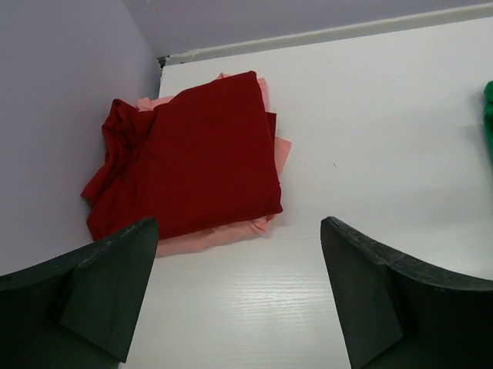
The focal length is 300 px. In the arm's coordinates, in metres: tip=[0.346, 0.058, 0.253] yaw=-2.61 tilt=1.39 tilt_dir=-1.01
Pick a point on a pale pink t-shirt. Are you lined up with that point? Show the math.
Pale pink t-shirt: pixel (194, 242)
Where the gripper would land if it went straight down: (281, 296)
Gap right in the image ≈ -0.104 m
Gap up in the image ≈ 0.066 m
Image right, in the arm's axes = (cos(yaw), sin(yaw)) = (cos(-2.61), sin(-2.61)) = (-0.862, -0.507)
Image up, in the arm's axes = (-sin(yaw), cos(yaw)) = (0.507, -0.862)
Move = gap right × image right + gap up × image up = -0.104 × (-0.862, -0.507) + 0.066 × (0.507, -0.862) = (0.123, -0.004) m
New position = tip + move = (0.346, 0.058) + (0.123, -0.004) = (0.469, 0.054) m
Distance to move = √(0.123² + (-0.004)²) = 0.123 m
Lined up (within 0.02 m)? 0.123 ≥ 0.02, so no
